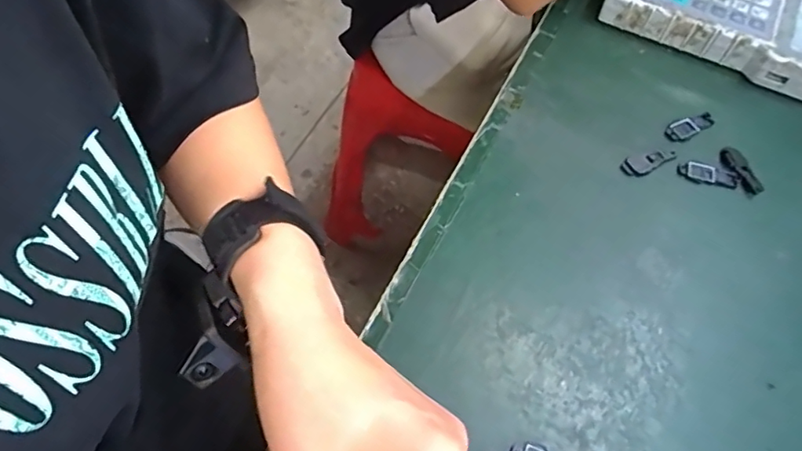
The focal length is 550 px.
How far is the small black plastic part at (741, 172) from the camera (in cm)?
37.5
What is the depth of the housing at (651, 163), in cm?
37.9
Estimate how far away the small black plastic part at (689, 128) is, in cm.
39.5
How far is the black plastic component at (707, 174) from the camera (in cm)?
37.6
